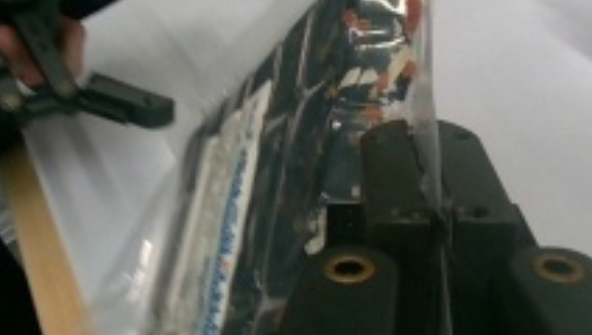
Question: Camera distance of the spot at (x=205, y=18)?
Answer: around 42.6 centimeters

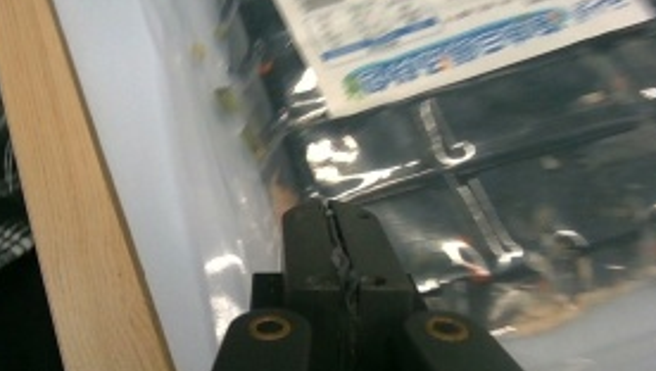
Question: Camera distance of the spot at (x=464, y=101)?
Answer: around 14.0 centimeters

